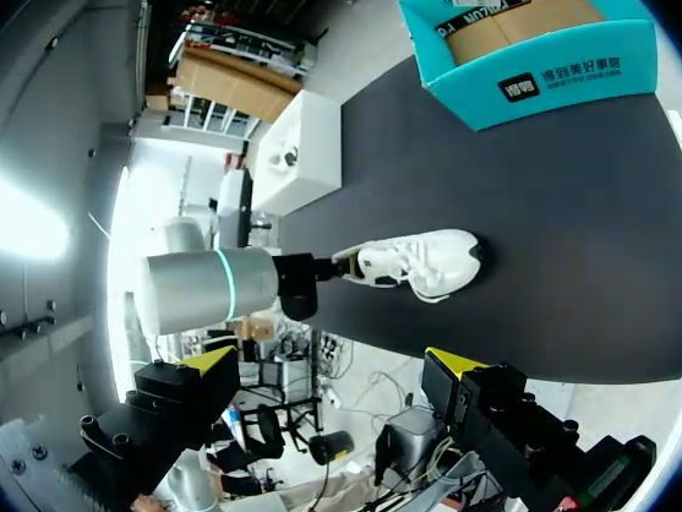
When the surface at (322, 335) and the surface at (201, 161) are compared by camera distance, the farther is the surface at (201, 161).
The camera is separated from the surface at (481, 451) by five centimetres.
Judging by eye, the surface at (475, 245) is thirty-three centimetres from the camera.
